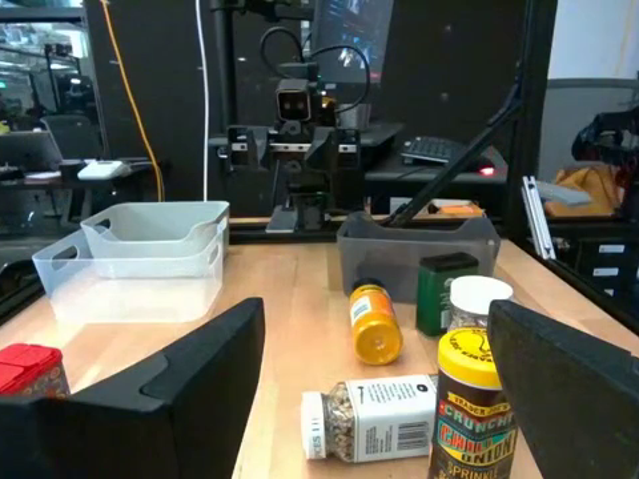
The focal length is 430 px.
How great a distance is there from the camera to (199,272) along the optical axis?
19.84 inches

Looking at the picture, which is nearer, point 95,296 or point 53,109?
point 95,296

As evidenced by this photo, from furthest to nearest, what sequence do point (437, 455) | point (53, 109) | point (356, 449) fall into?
point (53, 109), point (356, 449), point (437, 455)

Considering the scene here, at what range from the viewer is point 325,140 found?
1.893 ft

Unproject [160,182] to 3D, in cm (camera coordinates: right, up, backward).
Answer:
(-88.5, 31.5, -240.8)

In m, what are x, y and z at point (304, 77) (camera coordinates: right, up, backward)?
(-0.022, 0.235, -0.627)

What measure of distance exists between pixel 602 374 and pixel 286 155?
563 mm

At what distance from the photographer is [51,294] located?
50.2 centimetres

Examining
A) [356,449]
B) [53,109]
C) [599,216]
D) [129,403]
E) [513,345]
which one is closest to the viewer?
[129,403]

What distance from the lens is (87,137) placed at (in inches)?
111.01

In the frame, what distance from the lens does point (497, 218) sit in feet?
2.782

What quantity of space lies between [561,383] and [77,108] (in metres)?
3.455

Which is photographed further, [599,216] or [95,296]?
[599,216]

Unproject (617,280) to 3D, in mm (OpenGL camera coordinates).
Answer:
(576, -79, -818)

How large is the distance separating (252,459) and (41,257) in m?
0.358

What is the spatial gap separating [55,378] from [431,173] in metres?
0.982

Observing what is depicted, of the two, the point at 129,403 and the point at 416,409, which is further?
the point at 416,409

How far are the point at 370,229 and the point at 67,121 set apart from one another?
2.906 m

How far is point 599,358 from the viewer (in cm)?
7.1

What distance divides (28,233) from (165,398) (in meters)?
3.747

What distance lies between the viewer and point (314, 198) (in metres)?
0.771

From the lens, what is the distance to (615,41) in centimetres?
224.9

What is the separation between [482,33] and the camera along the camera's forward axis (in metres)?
2.104
